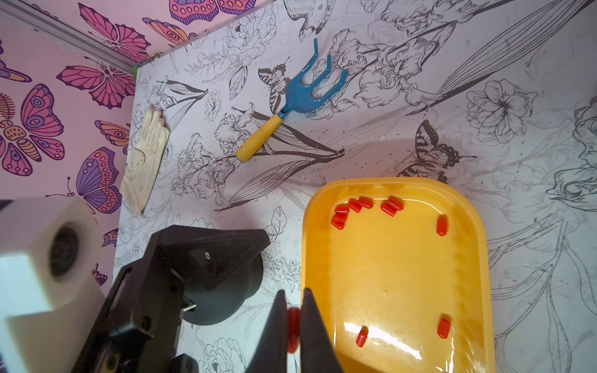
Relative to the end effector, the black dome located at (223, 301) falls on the left.
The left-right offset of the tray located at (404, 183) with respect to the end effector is 106 mm to the right.
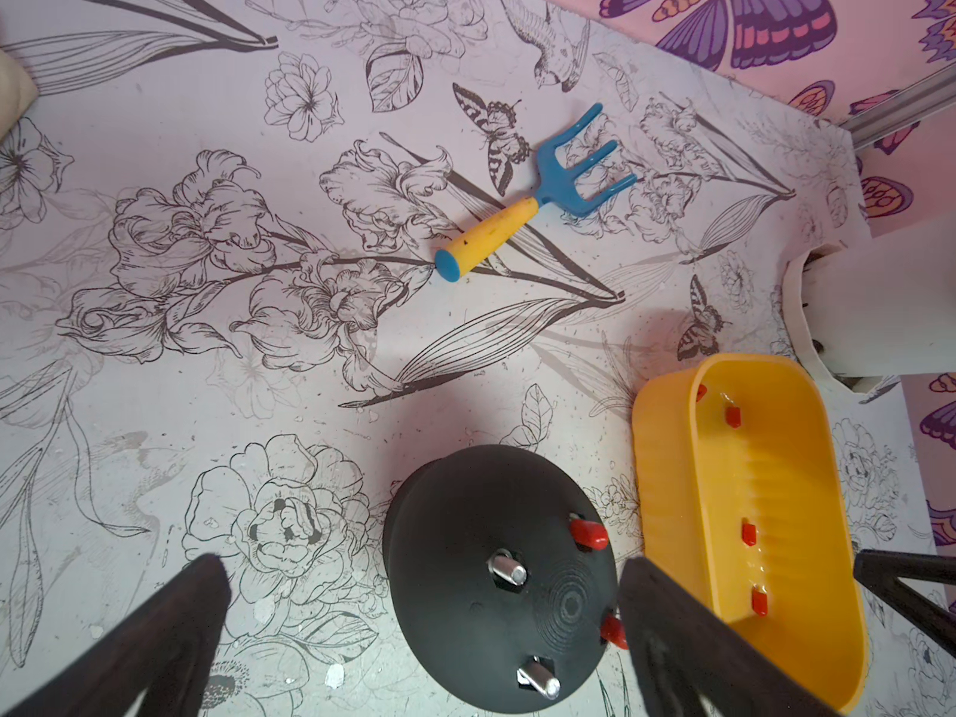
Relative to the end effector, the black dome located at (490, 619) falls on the right.
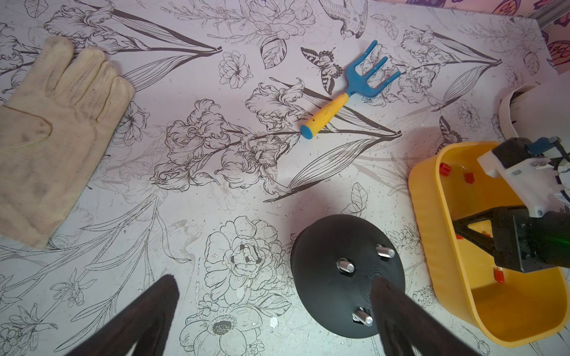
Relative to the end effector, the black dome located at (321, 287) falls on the right.
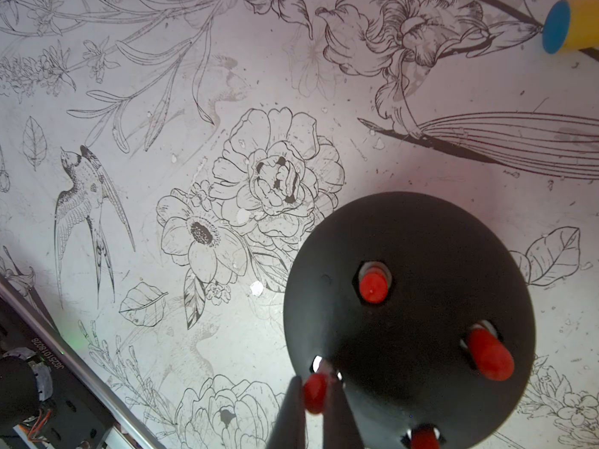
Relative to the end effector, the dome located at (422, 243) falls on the right.
